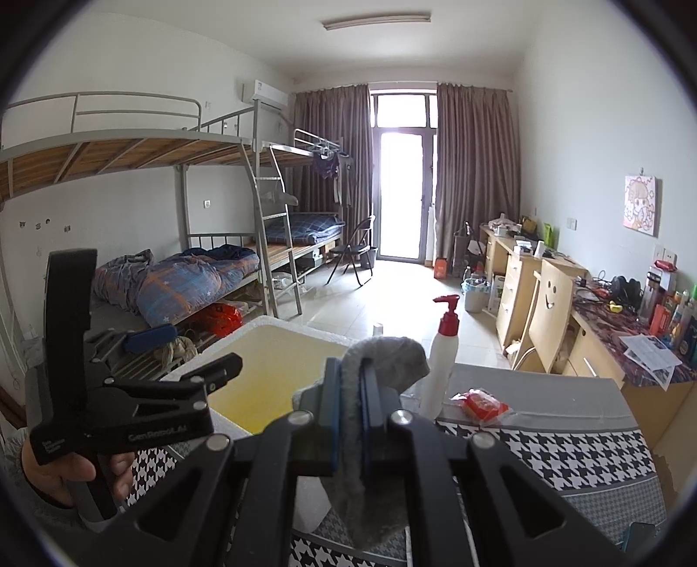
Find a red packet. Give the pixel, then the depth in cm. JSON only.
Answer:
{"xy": [484, 404], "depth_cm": 36.5}

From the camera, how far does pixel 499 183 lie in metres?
2.982

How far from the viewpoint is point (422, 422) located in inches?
2.92

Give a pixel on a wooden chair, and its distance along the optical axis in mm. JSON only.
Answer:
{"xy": [549, 305], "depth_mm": 944}

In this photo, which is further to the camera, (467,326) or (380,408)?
(467,326)

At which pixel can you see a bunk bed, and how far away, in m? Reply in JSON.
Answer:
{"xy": [256, 167], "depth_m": 1.791}

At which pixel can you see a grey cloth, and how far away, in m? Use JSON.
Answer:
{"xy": [384, 358], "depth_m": 0.129}

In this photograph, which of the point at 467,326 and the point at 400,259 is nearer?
the point at 467,326

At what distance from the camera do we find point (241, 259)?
6.125ft

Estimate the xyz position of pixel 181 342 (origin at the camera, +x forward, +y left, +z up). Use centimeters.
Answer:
(153.1, 113.3, -30.7)

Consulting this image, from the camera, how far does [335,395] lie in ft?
0.315

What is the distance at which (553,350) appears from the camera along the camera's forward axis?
2.829ft

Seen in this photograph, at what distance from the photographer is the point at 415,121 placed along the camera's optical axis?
3.191m

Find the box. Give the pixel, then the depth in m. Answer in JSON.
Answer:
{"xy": [270, 367], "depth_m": 0.338}

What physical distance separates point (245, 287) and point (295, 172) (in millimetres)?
2319

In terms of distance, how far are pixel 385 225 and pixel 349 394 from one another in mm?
3972

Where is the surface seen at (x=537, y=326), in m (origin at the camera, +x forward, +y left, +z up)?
(1.074, -0.929, -0.145)

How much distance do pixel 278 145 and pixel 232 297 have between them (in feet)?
4.819

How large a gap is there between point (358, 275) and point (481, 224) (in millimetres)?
1813

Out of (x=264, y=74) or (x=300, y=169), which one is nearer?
(x=264, y=74)

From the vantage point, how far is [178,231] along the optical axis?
220.7cm

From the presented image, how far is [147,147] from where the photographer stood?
112.7 cm
